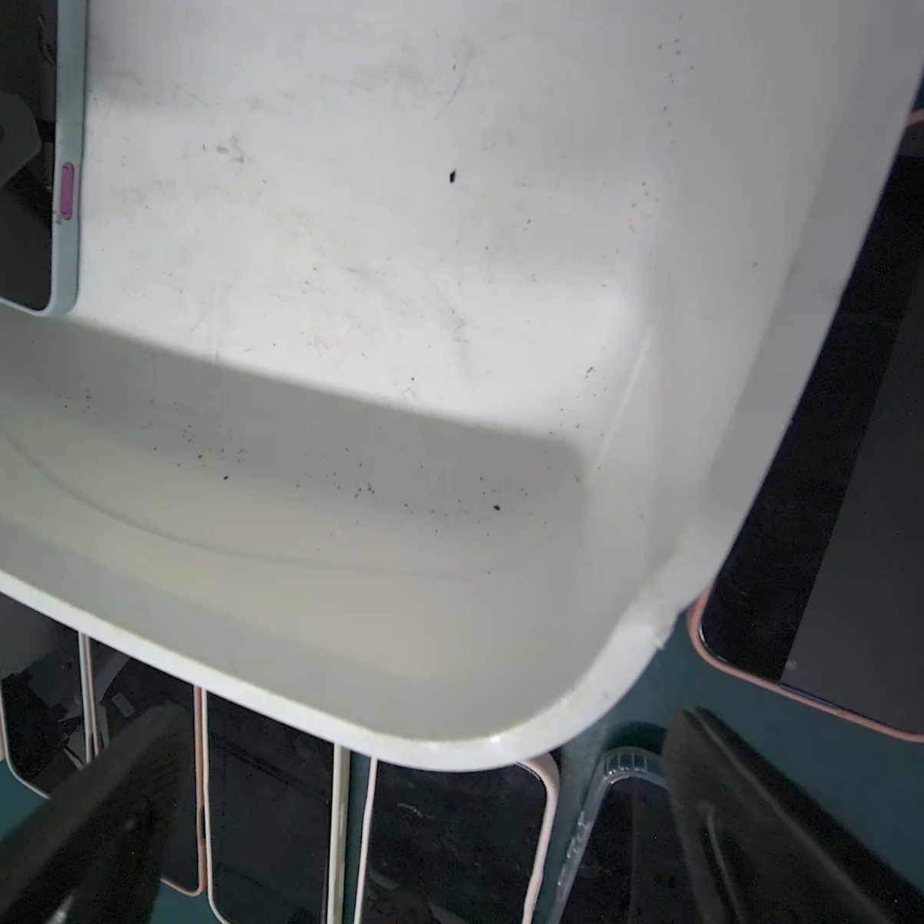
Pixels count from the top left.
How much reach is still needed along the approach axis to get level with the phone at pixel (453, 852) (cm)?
6.4 cm
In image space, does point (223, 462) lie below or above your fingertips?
above
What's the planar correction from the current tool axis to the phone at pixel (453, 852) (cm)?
right 1.6 cm; down 15.2 cm
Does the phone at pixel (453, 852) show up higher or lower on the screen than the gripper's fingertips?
lower
